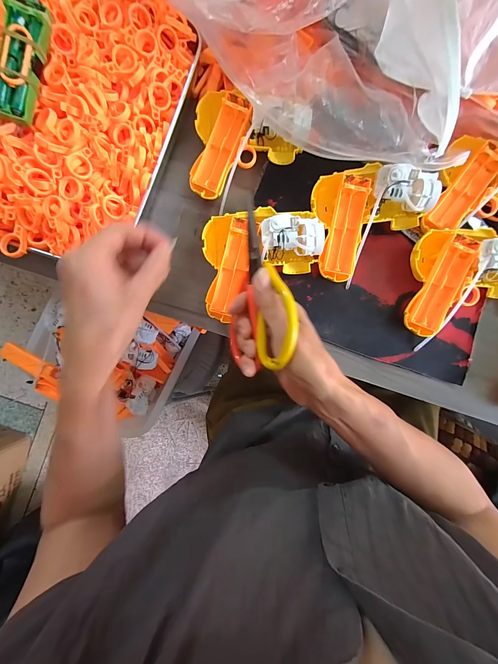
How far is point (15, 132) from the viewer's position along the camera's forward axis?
0.271m

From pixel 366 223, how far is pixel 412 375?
19.1 cm

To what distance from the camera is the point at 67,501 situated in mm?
251

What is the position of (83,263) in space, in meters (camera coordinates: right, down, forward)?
(-0.117, -0.049, 0.194)

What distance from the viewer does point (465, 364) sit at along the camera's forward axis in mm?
331

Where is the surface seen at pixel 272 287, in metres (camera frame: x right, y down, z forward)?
(0.020, -0.038, 0.235)

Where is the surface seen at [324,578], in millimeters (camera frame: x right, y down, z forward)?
(50, 164, 182)

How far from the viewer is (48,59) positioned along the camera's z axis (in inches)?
10.86

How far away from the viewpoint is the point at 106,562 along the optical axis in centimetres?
18.3

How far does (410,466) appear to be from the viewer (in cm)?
25.2

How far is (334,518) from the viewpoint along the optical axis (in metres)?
0.234

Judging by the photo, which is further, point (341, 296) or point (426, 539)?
point (341, 296)

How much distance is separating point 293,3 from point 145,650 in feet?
1.657

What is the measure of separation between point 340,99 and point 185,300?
0.271 meters

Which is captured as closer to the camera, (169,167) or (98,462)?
(98,462)

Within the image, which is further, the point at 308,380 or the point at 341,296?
the point at 341,296

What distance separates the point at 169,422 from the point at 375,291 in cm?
89.1

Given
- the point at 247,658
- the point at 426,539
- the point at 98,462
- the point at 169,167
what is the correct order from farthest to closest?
the point at 169,167
the point at 98,462
the point at 426,539
the point at 247,658

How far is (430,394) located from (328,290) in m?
0.175

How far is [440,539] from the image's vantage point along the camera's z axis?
0.214 meters

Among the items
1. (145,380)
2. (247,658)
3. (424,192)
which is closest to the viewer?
(247,658)

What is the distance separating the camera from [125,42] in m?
0.287

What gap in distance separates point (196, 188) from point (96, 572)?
0.367 m
